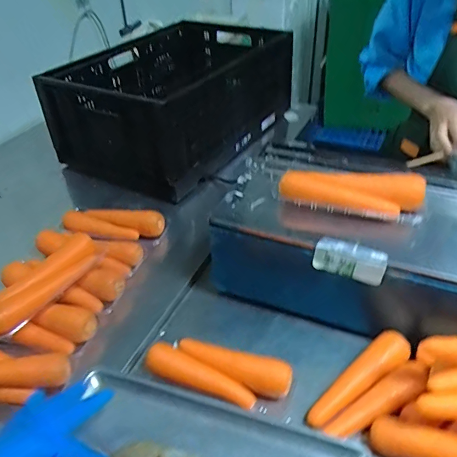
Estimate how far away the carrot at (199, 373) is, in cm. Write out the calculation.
Opposite edges: (147, 351), (254, 405)
Actual span ≈ 16.9 cm
Span in pixels = √((254 - 147)² + (405 - 351)²) = 120 px
Focal length ≈ 440 px
Depth = focal length × actual span / span in pixels = 440 × 16.9 / 120 = 62.0 cm
